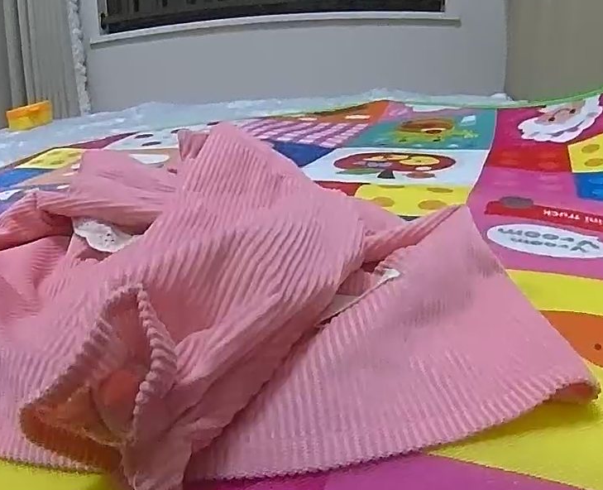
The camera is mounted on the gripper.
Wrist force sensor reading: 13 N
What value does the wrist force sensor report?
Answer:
It reports 13 N.
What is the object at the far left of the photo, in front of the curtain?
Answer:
It is a small yellow-orange object that looks like a plastic toy or block.
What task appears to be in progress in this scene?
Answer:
The task appears to involve handling a crumpled garment, possibly to fold it or pick it up, although no action is visible.
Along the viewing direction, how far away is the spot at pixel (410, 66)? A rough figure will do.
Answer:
~92 inches
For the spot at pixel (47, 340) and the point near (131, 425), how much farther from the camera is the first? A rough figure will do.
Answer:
~3 inches
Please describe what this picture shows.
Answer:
A crumpled pink ribbed garment lies on a colourful illustrated play mat, with a grey wall, a window and curtains in the background.
